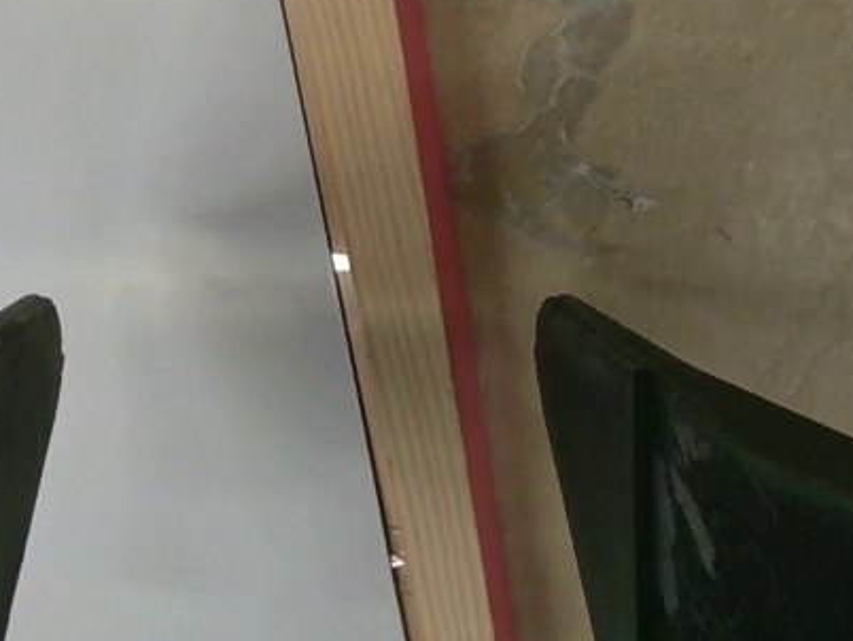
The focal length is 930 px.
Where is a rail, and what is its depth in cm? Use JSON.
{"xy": [355, 122], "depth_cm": 14.4}
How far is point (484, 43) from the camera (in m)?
0.15
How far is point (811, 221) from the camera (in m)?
0.15
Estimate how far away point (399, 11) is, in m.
0.14
